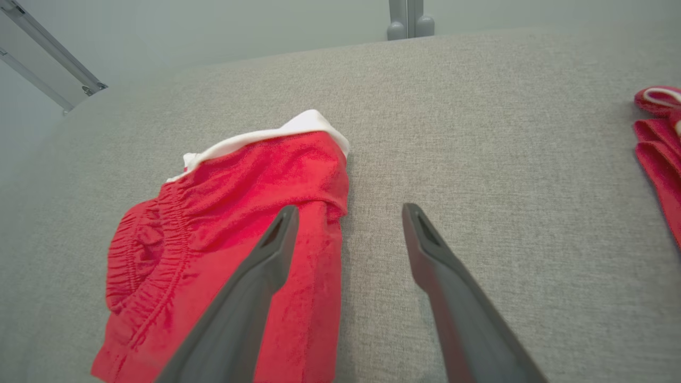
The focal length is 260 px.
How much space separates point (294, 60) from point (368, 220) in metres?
0.255

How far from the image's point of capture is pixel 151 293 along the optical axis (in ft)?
0.474

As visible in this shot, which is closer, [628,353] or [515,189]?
[628,353]

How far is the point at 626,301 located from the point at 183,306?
224mm

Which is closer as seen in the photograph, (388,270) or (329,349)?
(329,349)

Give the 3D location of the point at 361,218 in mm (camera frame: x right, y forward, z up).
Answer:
(14, 175, -19)

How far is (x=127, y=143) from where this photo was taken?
30.2 centimetres

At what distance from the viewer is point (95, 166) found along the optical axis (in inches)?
11.55

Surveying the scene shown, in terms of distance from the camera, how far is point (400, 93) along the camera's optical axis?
0.236 metres

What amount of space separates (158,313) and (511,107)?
10.62 inches

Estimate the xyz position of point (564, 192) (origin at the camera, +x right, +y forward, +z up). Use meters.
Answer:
(0.135, 0.155, -0.001)

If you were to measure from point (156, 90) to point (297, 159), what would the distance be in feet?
1.138

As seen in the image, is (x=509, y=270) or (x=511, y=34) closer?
(x=509, y=270)

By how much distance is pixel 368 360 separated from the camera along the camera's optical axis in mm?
136

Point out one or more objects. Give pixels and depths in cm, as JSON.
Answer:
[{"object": "red cloth", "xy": [255, 186], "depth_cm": 15.8}]

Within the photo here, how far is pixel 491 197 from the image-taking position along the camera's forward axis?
0.163m

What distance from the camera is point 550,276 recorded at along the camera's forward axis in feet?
0.441

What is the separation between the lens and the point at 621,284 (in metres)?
0.125
